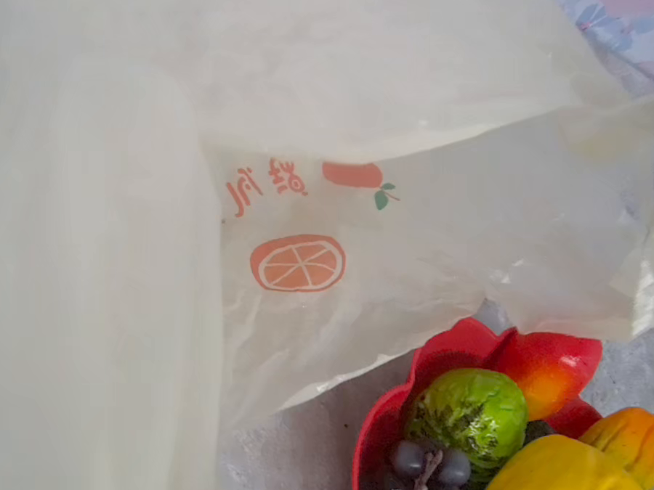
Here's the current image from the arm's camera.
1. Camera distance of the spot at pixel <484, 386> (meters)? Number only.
0.304
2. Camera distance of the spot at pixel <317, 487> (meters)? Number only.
0.289
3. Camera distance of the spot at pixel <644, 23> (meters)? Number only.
0.736
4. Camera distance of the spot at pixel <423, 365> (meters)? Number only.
0.320
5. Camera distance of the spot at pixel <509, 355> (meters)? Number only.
0.347
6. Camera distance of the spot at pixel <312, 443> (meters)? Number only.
0.296
